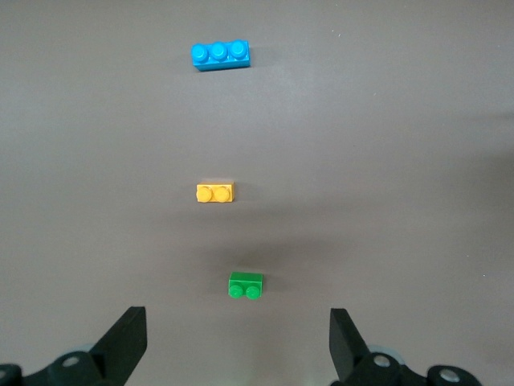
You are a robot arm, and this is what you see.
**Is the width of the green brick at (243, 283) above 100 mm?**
No.

